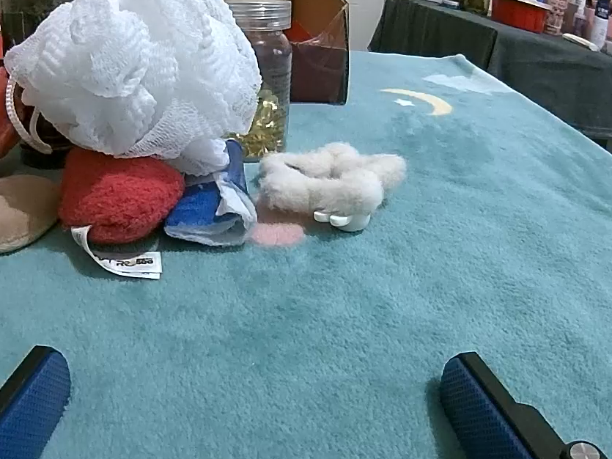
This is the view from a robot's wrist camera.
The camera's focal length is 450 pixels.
Q: Relative position in the image: is the smaller jar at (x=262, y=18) right or left of the red sponge?
A) right
B) left
A: A
Q: is the red sponge down or up from the smaller jar in the photo? pick one
A) down
B) up
A: A
Q: Is the width of the red sponge too great for fingers that open to 1 centimetre?
A) Yes
B) No
A: A
